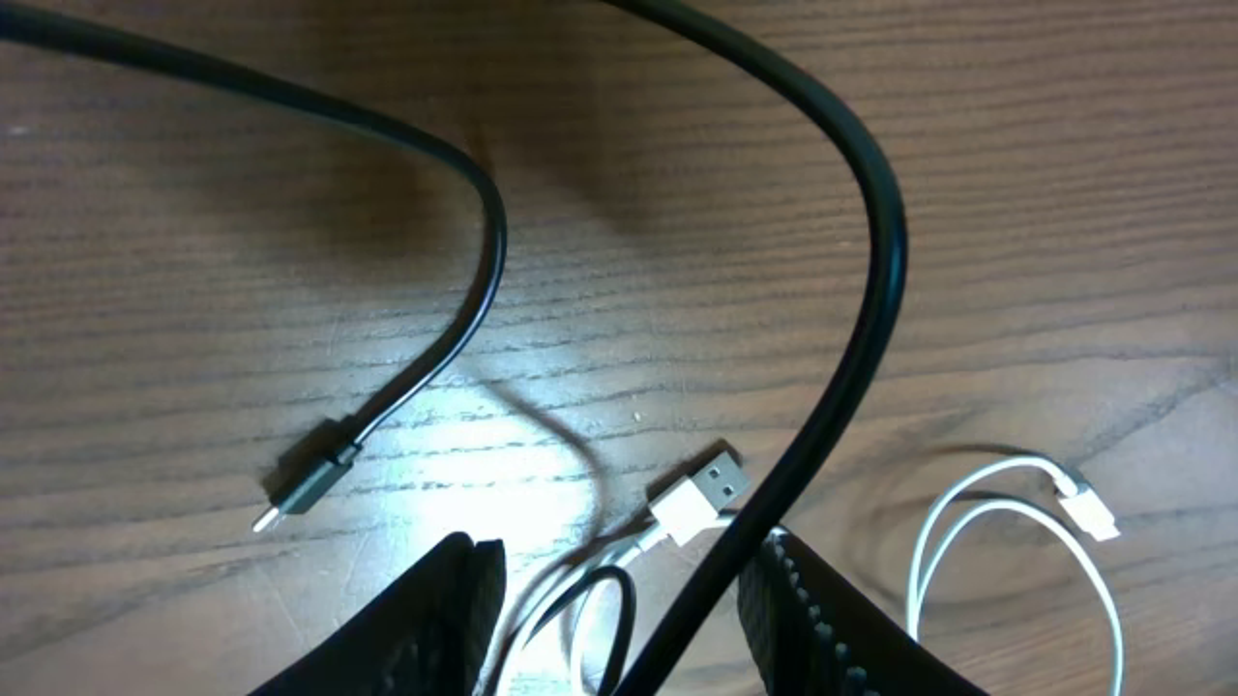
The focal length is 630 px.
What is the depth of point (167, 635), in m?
0.151
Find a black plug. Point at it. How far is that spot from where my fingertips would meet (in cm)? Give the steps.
Where the fingertips would meet: at (617, 571), depth ~ 9.5 cm
Black plug: at (316, 463), depth ~ 14.4 cm
Ahead = object depth - fingertip depth = 14.4 - 9.5 = 4.9 cm
Right of the fingertips ~ -7.0 cm
Down from the fingertips ~ -0.8 cm
Straight-line distance = sqrt(ahead**2 + right**2 + down**2) = sqrt(4.9**2 + (-7.0)**2 + (-0.8)**2) = 8.6 cm
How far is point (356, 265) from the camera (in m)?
0.134
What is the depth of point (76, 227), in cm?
12.0
